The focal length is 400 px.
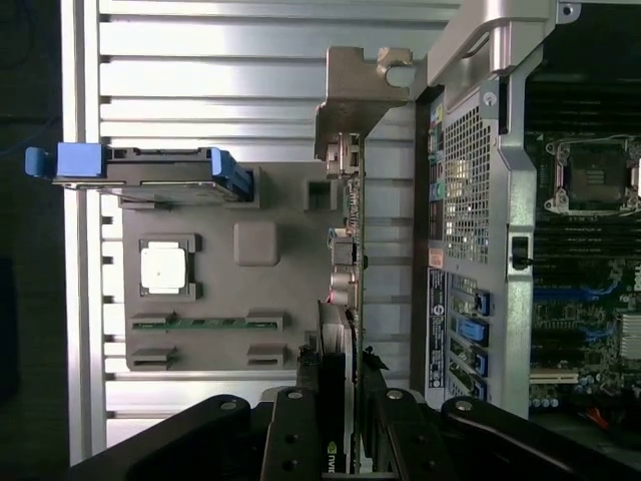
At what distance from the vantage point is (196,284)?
1.283 feet

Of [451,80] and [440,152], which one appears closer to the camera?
[451,80]

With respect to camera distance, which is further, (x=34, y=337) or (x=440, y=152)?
(x=34, y=337)

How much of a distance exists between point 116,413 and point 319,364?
36.4 centimetres

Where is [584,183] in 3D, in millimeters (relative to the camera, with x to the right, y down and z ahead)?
(261, -60, 384)

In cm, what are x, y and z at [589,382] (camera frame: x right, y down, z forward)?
(27.2, 13.8, 39.2)

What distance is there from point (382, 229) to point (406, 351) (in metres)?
0.13

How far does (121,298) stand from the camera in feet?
1.31

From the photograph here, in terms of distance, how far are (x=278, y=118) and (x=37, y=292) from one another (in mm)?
1234

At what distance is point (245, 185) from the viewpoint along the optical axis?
0.33 meters

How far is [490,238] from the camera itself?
0.26 metres

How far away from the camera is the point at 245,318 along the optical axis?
0.37 meters

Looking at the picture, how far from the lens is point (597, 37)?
286 millimetres

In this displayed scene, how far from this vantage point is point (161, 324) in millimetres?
371

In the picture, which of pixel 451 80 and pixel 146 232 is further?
pixel 146 232

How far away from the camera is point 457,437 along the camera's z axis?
0.10 metres

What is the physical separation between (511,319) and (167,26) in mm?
405
